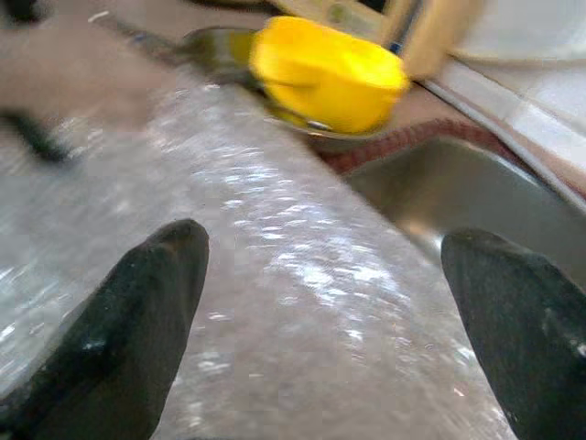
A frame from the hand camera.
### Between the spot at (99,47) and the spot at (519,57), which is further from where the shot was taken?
the spot at (519,57)

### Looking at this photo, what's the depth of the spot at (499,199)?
42.5 cm

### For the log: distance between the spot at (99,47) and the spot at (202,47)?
7.7 cm

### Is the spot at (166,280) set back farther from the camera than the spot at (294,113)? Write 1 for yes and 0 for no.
0

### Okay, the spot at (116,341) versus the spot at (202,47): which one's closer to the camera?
the spot at (116,341)

